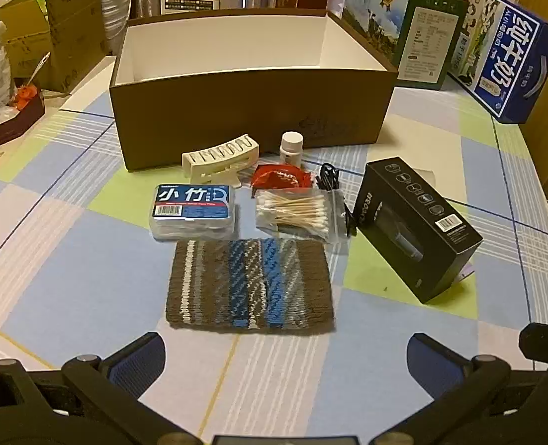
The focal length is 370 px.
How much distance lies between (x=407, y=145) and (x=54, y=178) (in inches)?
19.38

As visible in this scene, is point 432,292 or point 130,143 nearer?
point 432,292

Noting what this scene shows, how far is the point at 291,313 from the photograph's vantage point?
11.73 inches

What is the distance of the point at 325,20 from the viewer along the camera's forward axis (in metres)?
0.583

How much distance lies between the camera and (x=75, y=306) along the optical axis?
30.6cm

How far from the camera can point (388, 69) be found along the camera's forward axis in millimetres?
442

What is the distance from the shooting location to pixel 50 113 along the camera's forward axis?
3.280ft

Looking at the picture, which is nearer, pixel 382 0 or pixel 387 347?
pixel 387 347

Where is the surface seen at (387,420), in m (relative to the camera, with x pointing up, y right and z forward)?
(-0.161, 0.092, 0.261)

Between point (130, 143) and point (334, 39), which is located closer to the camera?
point (130, 143)

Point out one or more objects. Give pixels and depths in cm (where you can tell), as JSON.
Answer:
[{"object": "knitted pouch", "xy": [250, 284], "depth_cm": 31.3}, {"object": "table", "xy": [46, 248], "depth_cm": 34.6}, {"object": "crumpled red wrapper", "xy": [281, 177], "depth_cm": 40.9}, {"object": "clear plastic floss-pick case", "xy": [194, 211]}, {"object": "open box", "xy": [246, 115], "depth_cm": 42.1}, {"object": "cream slotted plastic holder", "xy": [221, 159], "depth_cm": 39.9}]

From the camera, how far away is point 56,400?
0.252 feet

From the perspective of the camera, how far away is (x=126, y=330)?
11.70 inches

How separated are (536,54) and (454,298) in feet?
1.628

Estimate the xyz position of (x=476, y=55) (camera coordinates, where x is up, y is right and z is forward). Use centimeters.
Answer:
(34.8, 40.7, 62.1)

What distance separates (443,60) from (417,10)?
0.415 feet

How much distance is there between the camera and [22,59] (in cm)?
100.1

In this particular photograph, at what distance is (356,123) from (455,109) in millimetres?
283
